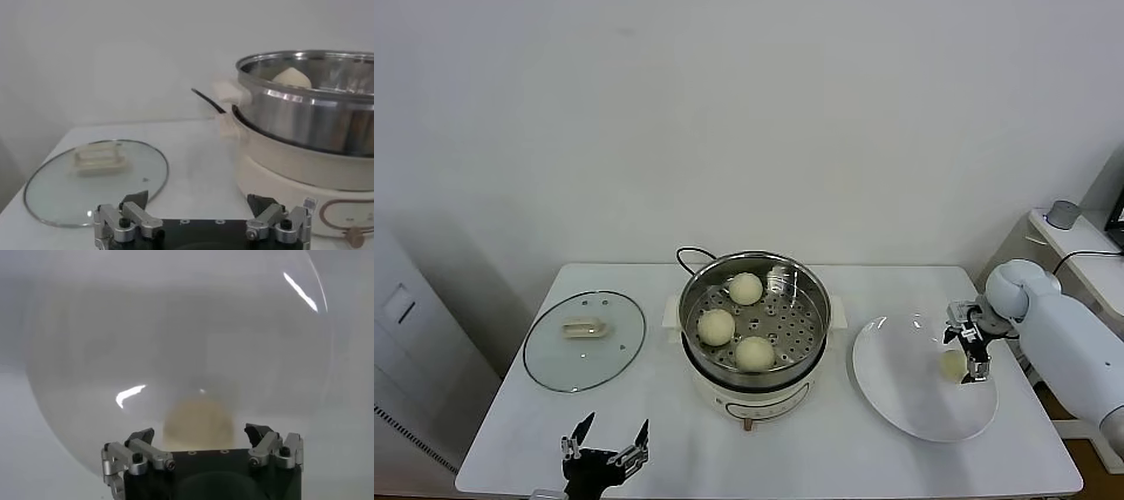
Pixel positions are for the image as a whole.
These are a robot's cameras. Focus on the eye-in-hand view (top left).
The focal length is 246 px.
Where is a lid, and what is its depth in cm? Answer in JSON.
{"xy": [98, 179], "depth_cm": 48.1}
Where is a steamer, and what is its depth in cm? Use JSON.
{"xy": [333, 97], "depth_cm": 26.4}
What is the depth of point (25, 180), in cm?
78.6
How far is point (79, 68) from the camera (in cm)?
64.0
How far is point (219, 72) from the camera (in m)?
0.67
